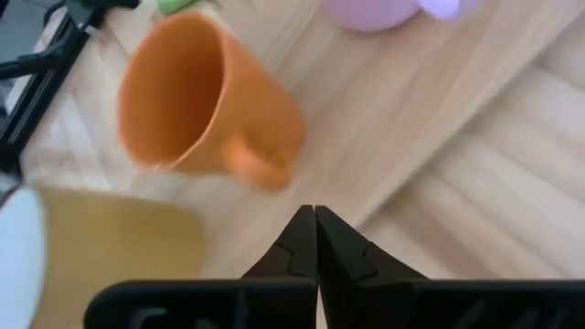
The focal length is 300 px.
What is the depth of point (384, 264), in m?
0.064
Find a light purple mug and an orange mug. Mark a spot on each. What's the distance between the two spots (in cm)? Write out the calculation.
Light purple mug: pixel (364, 15), depth ≈ 19.4 cm
Orange mug: pixel (197, 112), depth ≈ 21.0 cm
Gap across the image ≈ 13.1 cm
Depth gap = 21.0 - 19.4 = 1.6 cm
Straight-line distance = √(gap across the image² + depth gap²) = √(13.1² + 1.6²) = 13.2 cm
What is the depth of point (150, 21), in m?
0.432
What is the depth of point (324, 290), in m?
0.086
